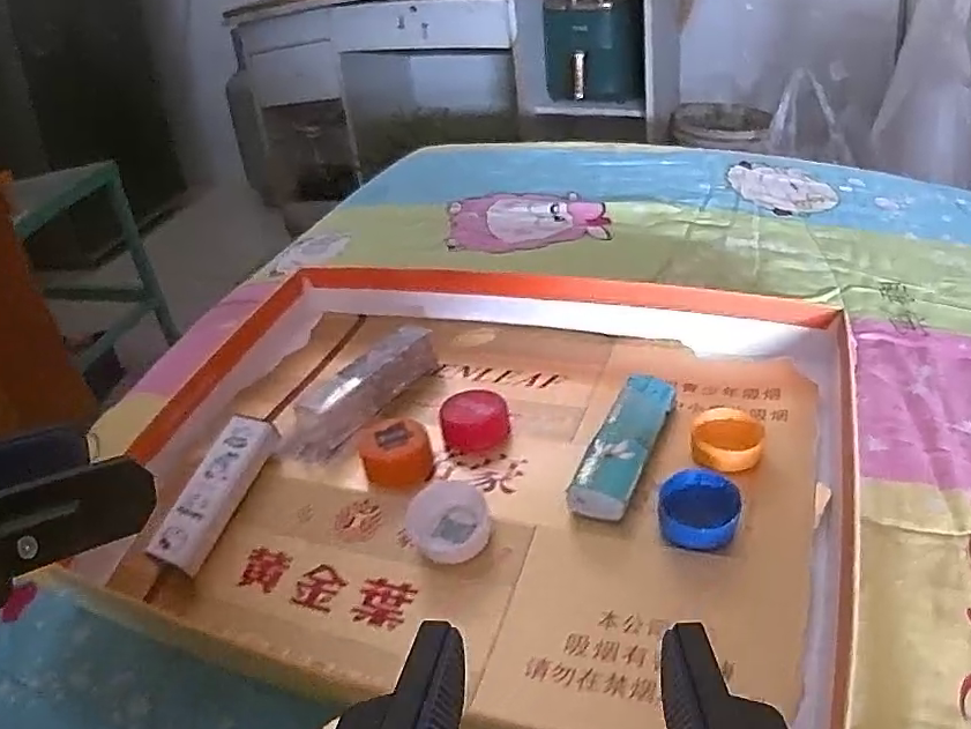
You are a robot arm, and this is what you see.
Sweeping your gaze from the left side of the picture, which of the blue cap at pixel (699,510) or the orange cap at pixel (396,452) would you notice later?
=> The blue cap
If the arm reached for the image centre instead of the yellow cap at pixel (727,438), which way would it need to shift to reach the yellow cap at pixel (727,438), right or left?
=> Right
